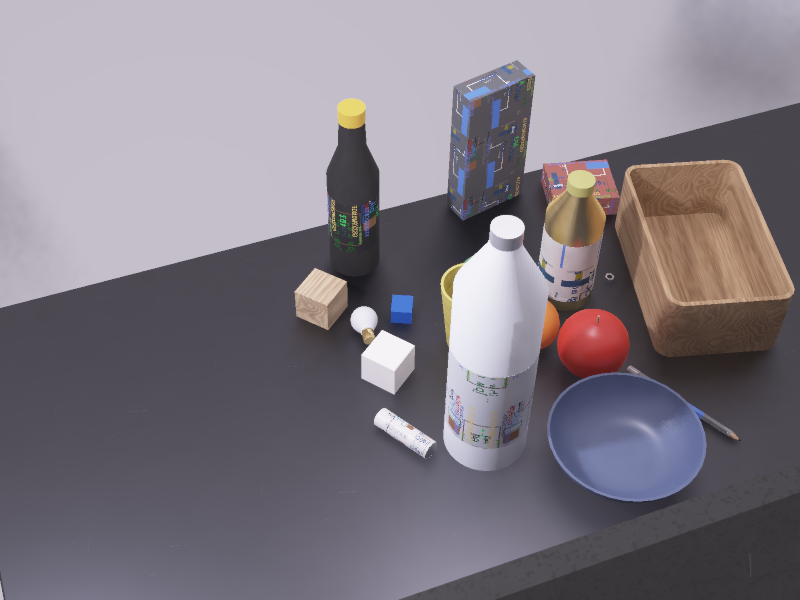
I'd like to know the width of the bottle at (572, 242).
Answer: About 7 centimetres.
